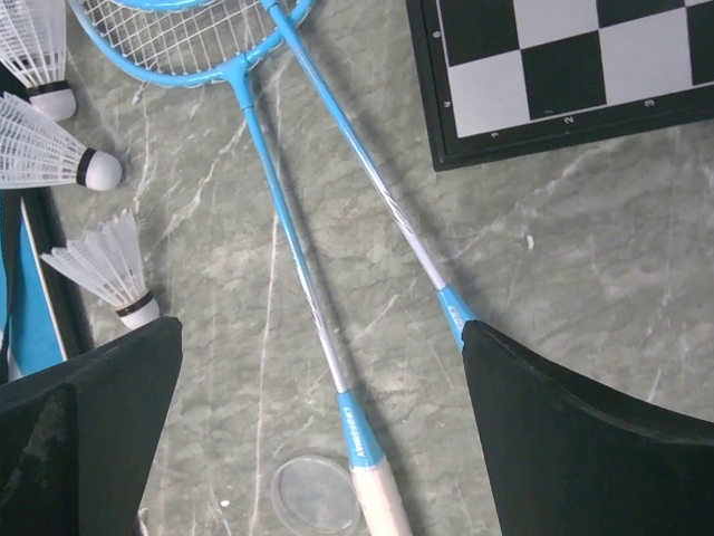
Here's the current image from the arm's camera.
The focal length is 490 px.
distance from camera to the chessboard at pixel (615,67) in inches? A rough figure will do. Answer in a sentence. Answer: Relative to the camera, the chessboard at pixel (615,67) sits at a depth of 9 in.
Does the surface at (220,495) or the surface at (181,54) sit farther from the camera? Answer in a sentence. Answer: Of the surface at (220,495) and the surface at (181,54), the one sitting further away is the surface at (220,495).
between the surface at (388,490) and the surface at (281,505) which is further from camera
Answer in a sentence. Answer: Comparing the surface at (281,505) and the surface at (388,490), the more distant object is the surface at (281,505).
If I'm looking through this camera, how far away is the surface at (362,344) in inches? A rough figure will do. Answer in a sentence. Answer: Looking through the camera, the surface at (362,344) is about 12 in away.
